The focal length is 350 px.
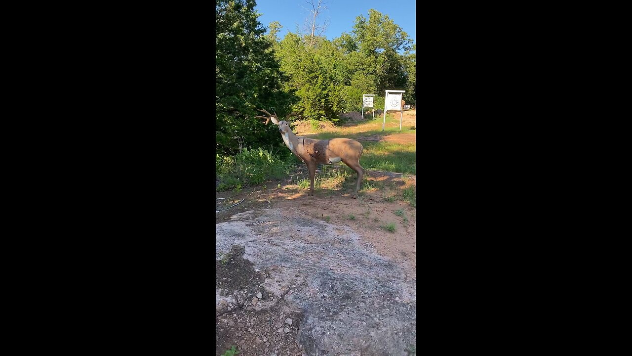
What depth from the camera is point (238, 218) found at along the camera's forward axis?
4383 mm

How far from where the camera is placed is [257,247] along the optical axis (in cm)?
343

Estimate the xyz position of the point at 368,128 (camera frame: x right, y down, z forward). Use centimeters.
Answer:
(237, -223, 1595)

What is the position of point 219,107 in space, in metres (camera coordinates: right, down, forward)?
(-1.53, -1.13, 5.61)

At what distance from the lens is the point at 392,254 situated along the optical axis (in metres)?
3.56

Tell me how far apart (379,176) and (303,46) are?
53.7ft

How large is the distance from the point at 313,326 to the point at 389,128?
46.5ft

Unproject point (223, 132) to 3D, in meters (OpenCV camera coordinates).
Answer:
(-1.54, -0.76, 5.84)

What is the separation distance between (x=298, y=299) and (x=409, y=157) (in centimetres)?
653

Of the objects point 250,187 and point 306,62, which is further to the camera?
point 306,62

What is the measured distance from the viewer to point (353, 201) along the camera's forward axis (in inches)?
209

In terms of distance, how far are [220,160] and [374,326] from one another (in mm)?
4882

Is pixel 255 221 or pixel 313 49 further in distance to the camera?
pixel 313 49

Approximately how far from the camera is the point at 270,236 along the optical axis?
3783 millimetres

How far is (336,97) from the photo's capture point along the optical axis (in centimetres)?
1664

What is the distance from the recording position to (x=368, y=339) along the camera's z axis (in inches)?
83.4

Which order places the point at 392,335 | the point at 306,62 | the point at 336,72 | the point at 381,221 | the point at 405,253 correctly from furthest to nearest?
1. the point at 336,72
2. the point at 306,62
3. the point at 381,221
4. the point at 405,253
5. the point at 392,335

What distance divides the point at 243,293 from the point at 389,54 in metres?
23.0

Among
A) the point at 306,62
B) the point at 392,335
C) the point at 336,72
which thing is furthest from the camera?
the point at 336,72

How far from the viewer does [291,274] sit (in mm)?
2932

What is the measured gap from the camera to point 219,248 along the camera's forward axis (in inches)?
132

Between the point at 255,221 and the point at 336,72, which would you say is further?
the point at 336,72

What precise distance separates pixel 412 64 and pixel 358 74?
3.60m
